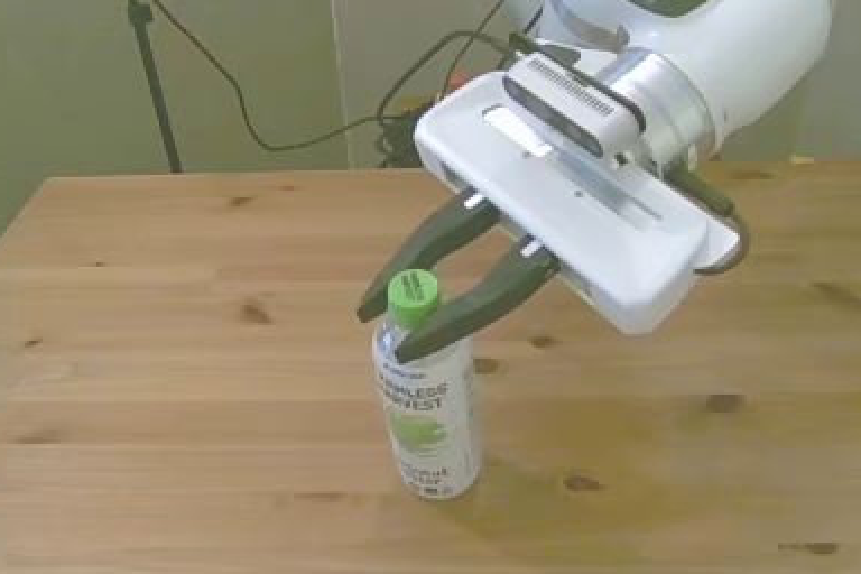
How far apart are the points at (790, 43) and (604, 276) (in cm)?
19.3
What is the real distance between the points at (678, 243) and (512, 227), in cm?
10.7
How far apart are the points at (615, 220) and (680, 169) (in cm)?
6.0
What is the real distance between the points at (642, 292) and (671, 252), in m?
0.03
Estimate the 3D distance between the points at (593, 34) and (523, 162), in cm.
11.0
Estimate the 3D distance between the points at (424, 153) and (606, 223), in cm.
13.9
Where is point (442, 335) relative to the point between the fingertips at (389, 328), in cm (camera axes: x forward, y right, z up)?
-0.9, 3.0, -0.3
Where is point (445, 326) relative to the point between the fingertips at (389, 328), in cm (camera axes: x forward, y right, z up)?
-1.4, 3.2, 0.3
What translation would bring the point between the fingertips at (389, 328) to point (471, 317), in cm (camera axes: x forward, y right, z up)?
-0.7, 4.7, 0.7
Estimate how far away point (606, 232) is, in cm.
47.8
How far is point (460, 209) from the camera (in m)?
0.52
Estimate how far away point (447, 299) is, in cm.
48.4
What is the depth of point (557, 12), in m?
0.58
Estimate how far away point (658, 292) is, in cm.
45.0
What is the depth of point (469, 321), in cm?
49.0
